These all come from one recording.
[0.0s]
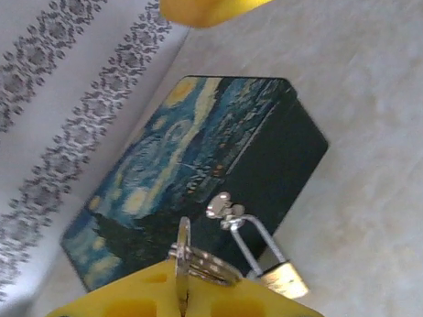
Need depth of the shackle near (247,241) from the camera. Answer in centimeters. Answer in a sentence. It's roughly 30.6 cm from the lens.
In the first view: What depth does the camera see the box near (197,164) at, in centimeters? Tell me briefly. Roughly 31.2 cm from the viewpoint.
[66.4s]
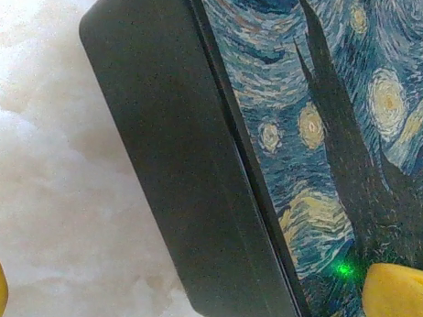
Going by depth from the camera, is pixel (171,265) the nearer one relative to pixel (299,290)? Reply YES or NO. NO
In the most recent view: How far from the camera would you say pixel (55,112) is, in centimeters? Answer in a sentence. That's 15.6 cm.
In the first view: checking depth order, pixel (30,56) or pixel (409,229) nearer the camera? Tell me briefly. Closer: pixel (409,229)
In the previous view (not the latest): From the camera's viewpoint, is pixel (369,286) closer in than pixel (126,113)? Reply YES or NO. YES
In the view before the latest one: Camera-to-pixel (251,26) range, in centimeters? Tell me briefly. About 60.0 cm from the camera.
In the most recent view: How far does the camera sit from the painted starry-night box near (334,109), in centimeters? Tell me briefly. 13.8 cm.
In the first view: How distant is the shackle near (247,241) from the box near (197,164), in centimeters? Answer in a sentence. It's about 7.7 cm.
